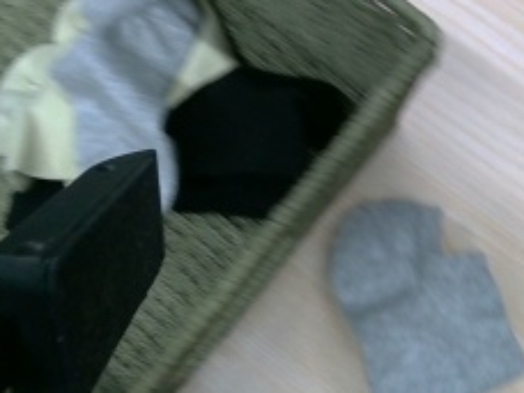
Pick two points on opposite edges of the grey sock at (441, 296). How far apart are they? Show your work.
Real size ~ 8.0 cm
Endpoints: (354, 329), (490, 278)
Size in the image = sqrt((490 - 354)**2 + (329 - 278)**2) = 145 px
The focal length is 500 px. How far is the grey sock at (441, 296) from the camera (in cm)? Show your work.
Distance = focal length * real size / size in the image = 500 * 8.0 / 145 = 27.6 cm
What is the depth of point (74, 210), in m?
0.072
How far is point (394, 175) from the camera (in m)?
0.289
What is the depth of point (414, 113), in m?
0.295
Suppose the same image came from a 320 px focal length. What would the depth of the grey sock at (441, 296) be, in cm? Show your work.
Distance = focal length * real size / size in the image = 320 * 8.0 / 145 = 17.7 cm
